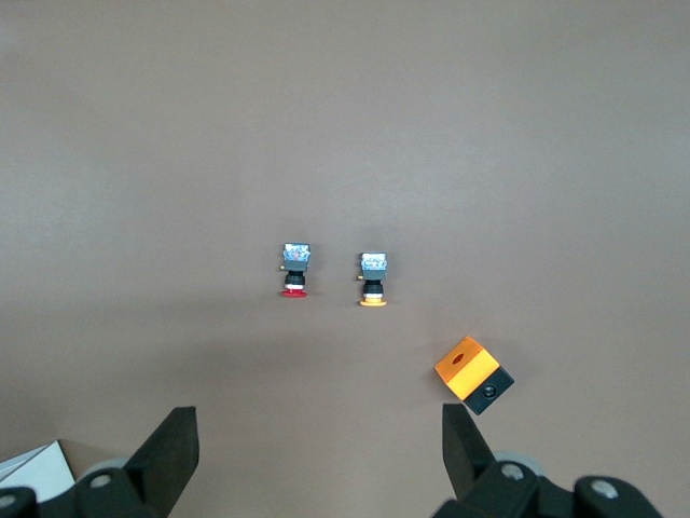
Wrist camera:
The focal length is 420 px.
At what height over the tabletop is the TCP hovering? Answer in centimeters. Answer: The tips are 46.1 cm up.
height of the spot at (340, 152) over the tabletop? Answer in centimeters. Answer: Its height is 0.0 cm.
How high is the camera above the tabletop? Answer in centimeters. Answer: The camera is at 61.9 cm.
